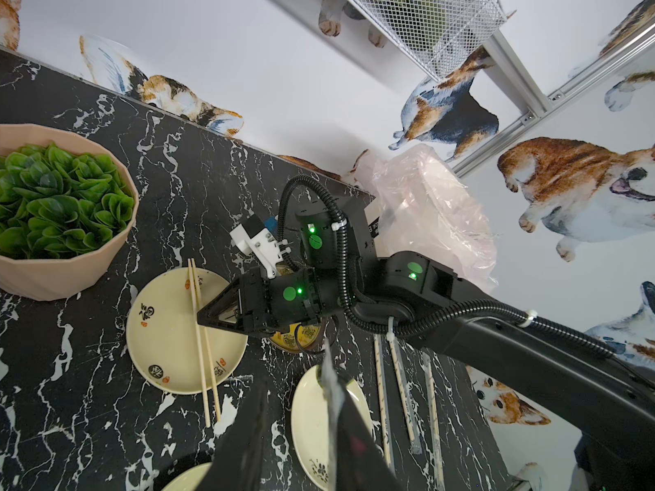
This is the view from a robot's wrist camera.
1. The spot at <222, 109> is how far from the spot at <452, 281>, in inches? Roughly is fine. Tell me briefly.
The 3D distance between the spot at <452, 281> and the spot at <222, 109> comes to 21 in.
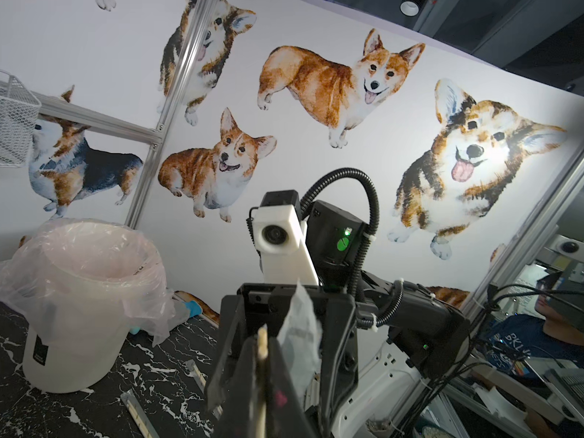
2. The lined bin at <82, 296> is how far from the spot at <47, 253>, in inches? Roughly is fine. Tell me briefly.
The 3D distance between the spot at <47, 253> and the lined bin at <82, 296> comes to 4 in.
